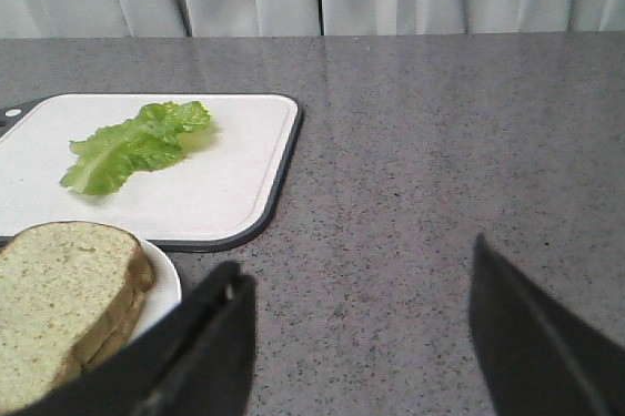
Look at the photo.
**Question:** Right or left — which way should the gripper go to line up with the cutting board at pixel (x=208, y=203)?
a: left
b: right
**Answer:** a

**Question:** As the image shows it, is the cutting board at pixel (x=208, y=203) left or right of the bread?
a: left
b: right
**Answer:** b

**Question:** As the frame is displayed, does the bread sit down or up from the cutting board at pixel (x=208, y=203)?
a: down
b: up
**Answer:** a

